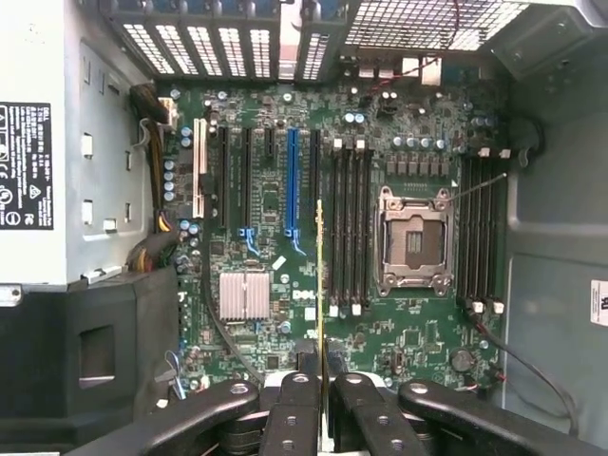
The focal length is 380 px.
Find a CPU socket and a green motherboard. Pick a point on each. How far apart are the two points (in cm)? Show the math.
CPU socket: pixel (414, 227), depth: about 35.4 cm
Green motherboard: pixel (288, 147), depth: about 34.1 cm
Offset across the image: about 13.9 cm
Depth offset = 35.4 - 34.1 = 1.3 cm
Distance = sqrt(offset across the image^2 + depth offset^2) = sqrt(13.9^2 + 1.3^2) = 14.0 cm
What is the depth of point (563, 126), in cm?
29.7
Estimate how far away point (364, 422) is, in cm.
8.4
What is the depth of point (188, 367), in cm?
34.5
